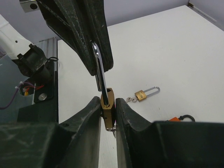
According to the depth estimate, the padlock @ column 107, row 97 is 11.7 centimeters from the camera.
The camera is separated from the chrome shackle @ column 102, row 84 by 11.0 centimeters.
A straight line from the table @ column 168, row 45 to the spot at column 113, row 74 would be 25.8 centimeters long.
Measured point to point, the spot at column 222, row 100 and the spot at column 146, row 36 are 37.6 centimeters apart.
